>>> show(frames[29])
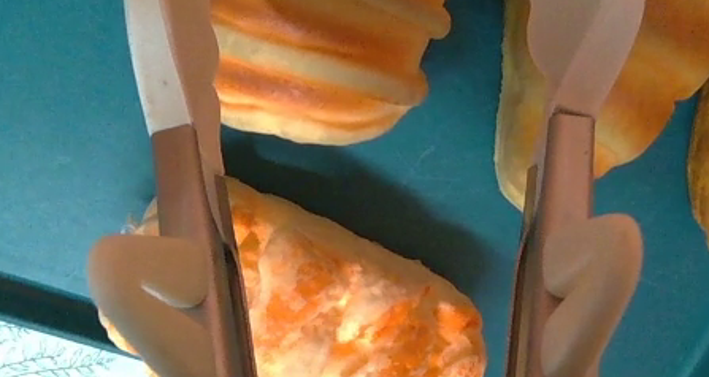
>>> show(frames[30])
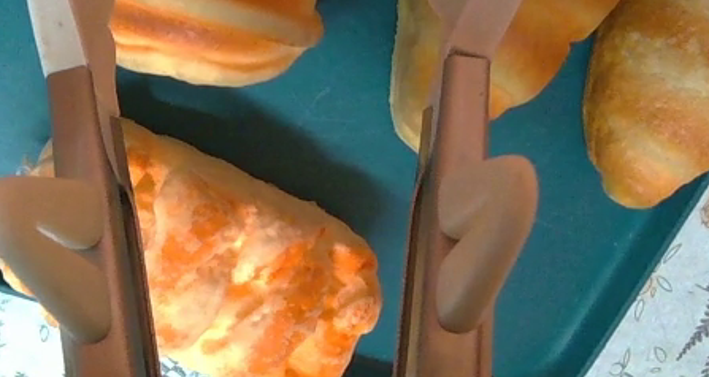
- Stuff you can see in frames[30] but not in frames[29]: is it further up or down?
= down
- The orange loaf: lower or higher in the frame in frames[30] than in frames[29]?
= higher
